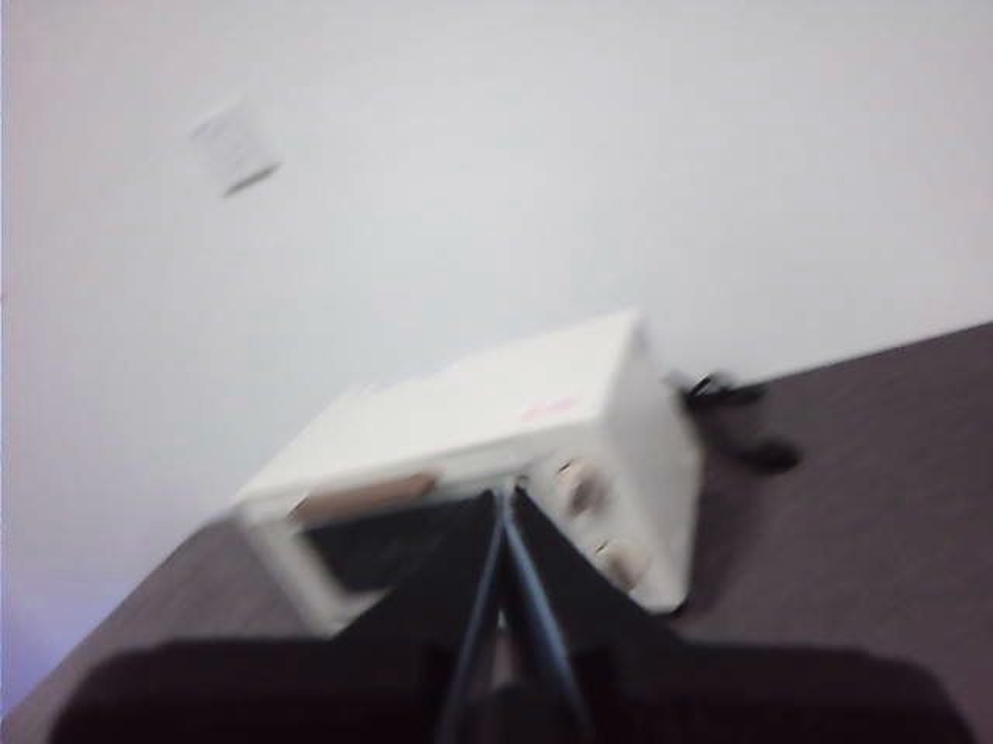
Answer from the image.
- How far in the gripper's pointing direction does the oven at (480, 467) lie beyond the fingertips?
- Looks like 13.8 inches.
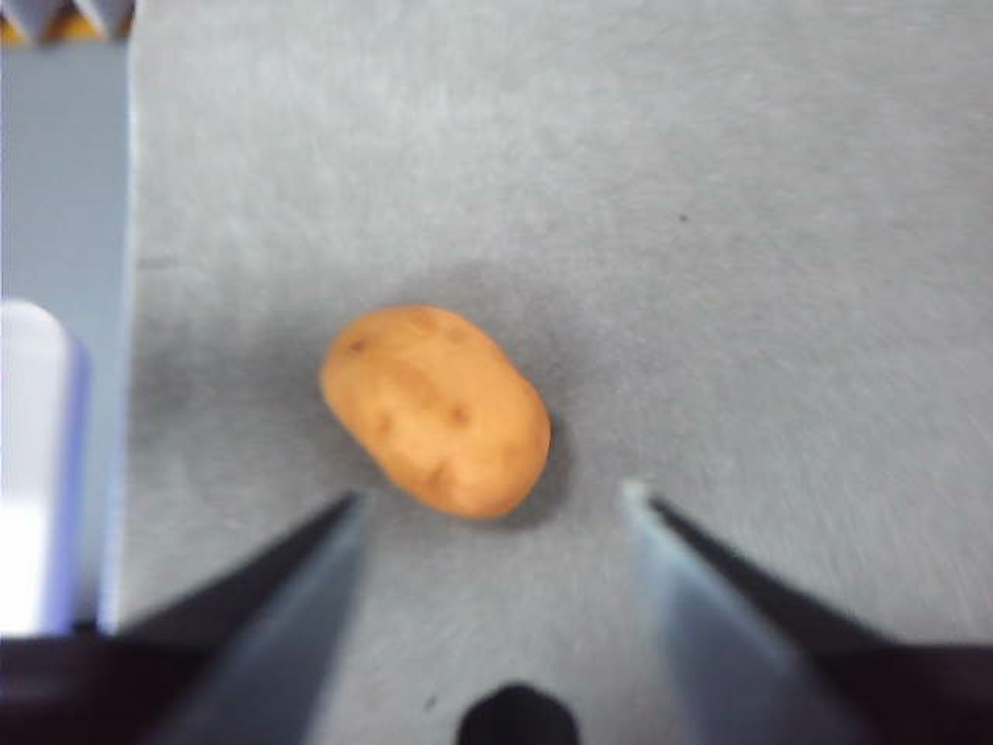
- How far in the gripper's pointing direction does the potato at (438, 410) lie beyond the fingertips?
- Looks like 3.6 inches.
